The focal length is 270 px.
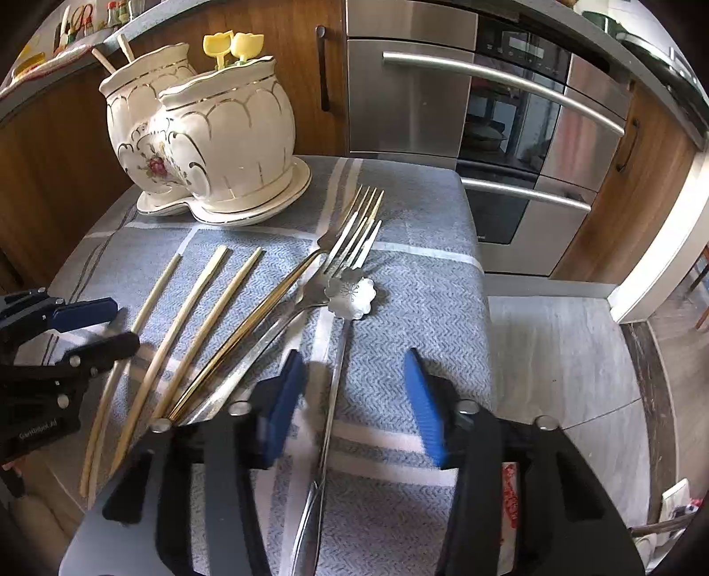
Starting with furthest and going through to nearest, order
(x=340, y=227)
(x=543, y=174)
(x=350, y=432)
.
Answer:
1. (x=543, y=174)
2. (x=340, y=227)
3. (x=350, y=432)

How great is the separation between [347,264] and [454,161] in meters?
0.41

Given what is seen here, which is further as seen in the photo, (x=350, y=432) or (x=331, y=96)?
(x=331, y=96)

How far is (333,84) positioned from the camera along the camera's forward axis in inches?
13.53

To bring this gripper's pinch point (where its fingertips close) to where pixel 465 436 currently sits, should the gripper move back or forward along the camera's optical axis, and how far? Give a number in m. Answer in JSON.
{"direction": "back", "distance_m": 0.060}

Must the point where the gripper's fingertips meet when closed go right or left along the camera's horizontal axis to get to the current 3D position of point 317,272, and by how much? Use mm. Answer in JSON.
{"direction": "left", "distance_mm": 21}

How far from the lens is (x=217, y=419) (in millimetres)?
72

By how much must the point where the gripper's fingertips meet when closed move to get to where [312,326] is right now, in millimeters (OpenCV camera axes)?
(-22, -17, 13)

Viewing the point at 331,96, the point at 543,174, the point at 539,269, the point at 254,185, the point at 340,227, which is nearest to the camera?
the point at 254,185

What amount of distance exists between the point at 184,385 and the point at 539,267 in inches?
32.51

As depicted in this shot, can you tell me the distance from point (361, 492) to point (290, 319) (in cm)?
9.5

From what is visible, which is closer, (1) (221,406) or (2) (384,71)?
(1) (221,406)

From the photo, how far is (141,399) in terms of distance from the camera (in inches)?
4.34

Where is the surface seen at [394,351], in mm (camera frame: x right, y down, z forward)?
(21, 30, 132)

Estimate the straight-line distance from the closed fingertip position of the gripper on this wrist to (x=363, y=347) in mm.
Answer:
11

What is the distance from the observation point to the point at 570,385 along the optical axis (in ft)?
1.87

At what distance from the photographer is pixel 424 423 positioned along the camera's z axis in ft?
0.28

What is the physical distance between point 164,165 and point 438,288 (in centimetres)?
21.0

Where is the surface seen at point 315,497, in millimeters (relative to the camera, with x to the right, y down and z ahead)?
(-15, 87, 90)

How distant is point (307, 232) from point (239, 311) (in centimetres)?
7.5

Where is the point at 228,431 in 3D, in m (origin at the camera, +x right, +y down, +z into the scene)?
(-0.036, 0.042, 0.067)

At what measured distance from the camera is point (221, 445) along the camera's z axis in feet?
0.20

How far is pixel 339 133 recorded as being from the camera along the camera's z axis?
41.6 cm

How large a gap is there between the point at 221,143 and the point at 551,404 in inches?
33.39

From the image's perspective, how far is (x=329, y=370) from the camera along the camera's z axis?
0.13 meters

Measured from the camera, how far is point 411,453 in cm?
10.1

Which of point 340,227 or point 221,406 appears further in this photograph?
point 340,227
